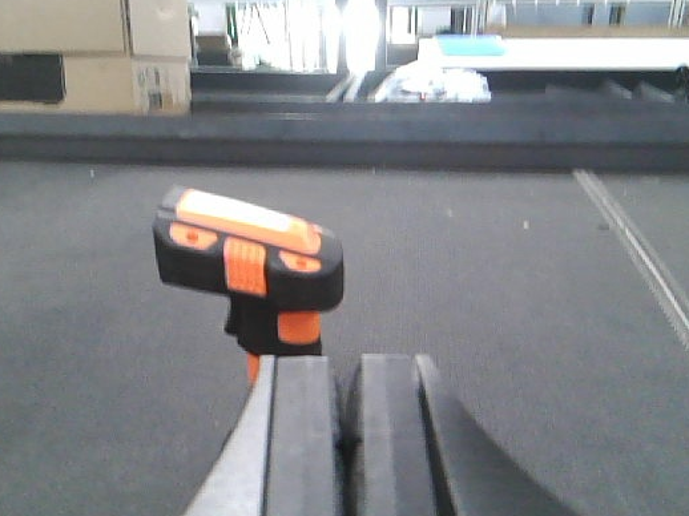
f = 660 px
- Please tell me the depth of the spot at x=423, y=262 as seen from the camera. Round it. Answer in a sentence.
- Judging by eye, the spot at x=423, y=262 is 71 centimetres from the camera.
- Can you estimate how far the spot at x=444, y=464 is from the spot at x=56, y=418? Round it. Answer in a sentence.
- In the real scene, the spot at x=56, y=418 and the spot at x=444, y=464 are separated by 47 centimetres, point to point.
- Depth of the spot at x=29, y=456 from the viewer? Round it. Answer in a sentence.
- The camera's distance to the spot at x=29, y=456 comes out to 45 centimetres.
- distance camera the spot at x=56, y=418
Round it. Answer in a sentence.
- From the viewpoint of this photo, the spot at x=56, y=418 is 49 centimetres away.
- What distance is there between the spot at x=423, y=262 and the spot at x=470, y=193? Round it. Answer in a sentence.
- From the spot at x=423, y=262 to the spot at x=470, y=193 it is 22 centimetres.
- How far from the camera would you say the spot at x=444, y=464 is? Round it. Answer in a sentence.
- The spot at x=444, y=464 appears at a camera distance of 9 centimetres.
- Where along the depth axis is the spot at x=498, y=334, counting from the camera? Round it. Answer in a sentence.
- The range from the camera to the spot at x=498, y=334 is 58 centimetres.
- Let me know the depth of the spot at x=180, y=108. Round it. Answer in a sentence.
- The depth of the spot at x=180, y=108 is 124 centimetres.
